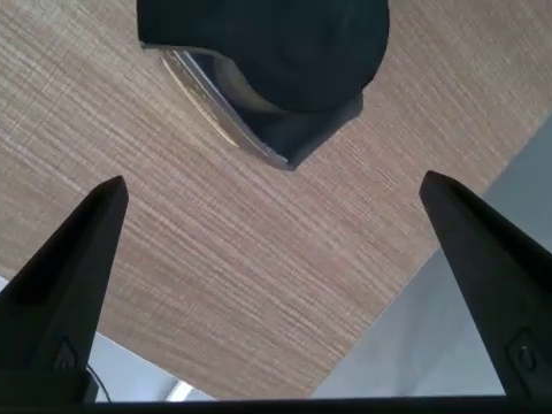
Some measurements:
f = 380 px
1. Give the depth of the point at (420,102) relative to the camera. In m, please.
0.226 meters, roughly.
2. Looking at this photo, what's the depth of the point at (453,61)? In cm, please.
Around 22.6 centimeters.
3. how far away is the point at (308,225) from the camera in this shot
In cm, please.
That's 22.4 centimeters.
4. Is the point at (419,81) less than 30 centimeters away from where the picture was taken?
yes
